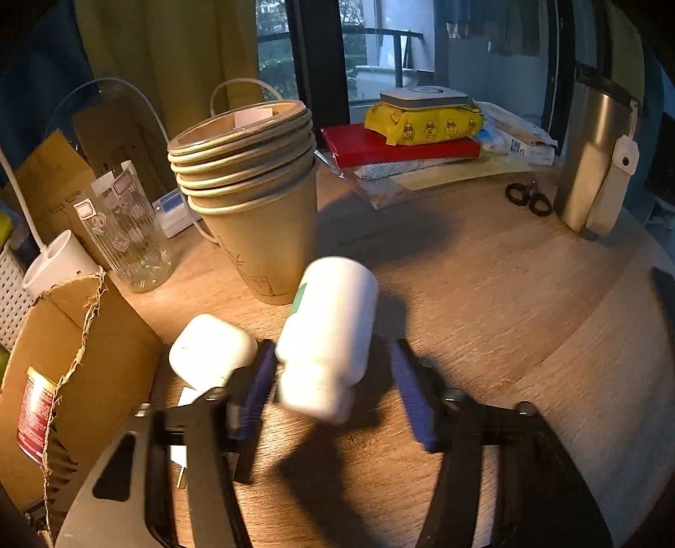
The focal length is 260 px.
Would the white bottle be narrow enough for fingers opened to 2 cm?
[a] Yes
[b] No
b
If someone slid the paper cups over to the white bottle, would it travel up or down in the frame?
[a] down
[b] up
a
